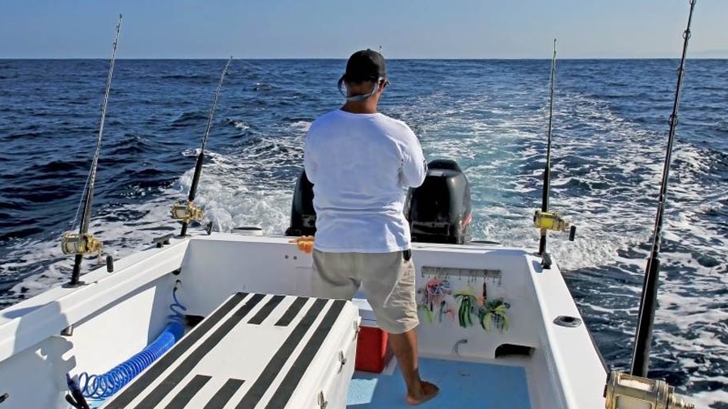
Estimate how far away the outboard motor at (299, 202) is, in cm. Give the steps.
Edges: (304, 170), (291, 236)
True size ≈ 35.3 cm
Size in the image = √((304 − 291)² + (236 − 170)²) = 67 px
Focal length ≈ 620 px
Depth = focal length × true size ÷ size in the image = 620 × 35.3 ÷ 67 = 326.7 cm
